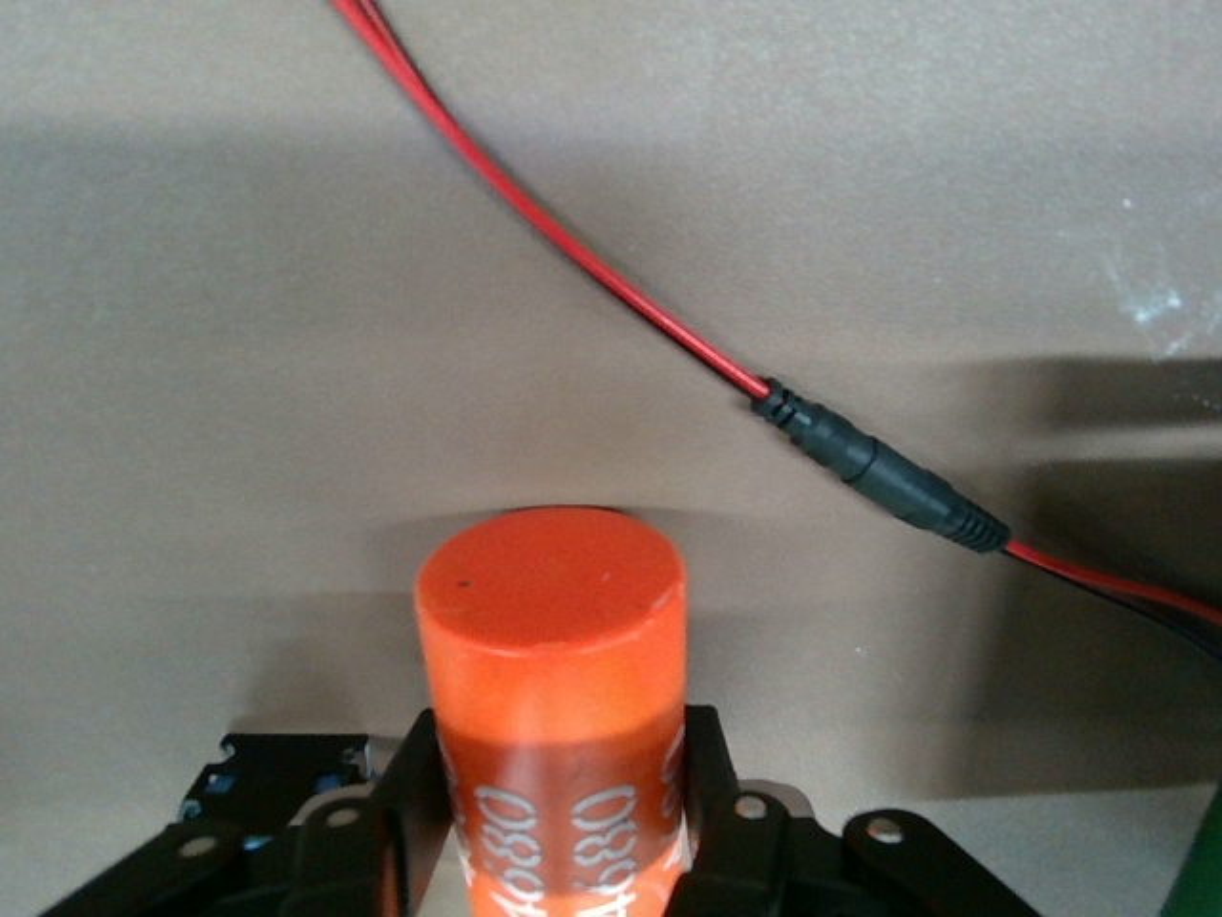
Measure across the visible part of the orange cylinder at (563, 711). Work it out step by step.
Physical span ~ 4.3 cm
Endpoints: (436, 711), (682, 711)
Apparent span = 682 - 436 = 246 px
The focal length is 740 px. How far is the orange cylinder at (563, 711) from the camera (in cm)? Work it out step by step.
Distance from the camera = focal length * physical span / apparent span = 740 * 4.3 / 246 = 12.9 cm
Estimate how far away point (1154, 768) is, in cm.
18.2
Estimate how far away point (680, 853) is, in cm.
14.4
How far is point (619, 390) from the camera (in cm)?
13.8
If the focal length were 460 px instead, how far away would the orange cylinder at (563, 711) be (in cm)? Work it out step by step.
Distance from the camera = focal length * physical span / apparent span = 460 * 4.3 / 246 = 8.0 cm
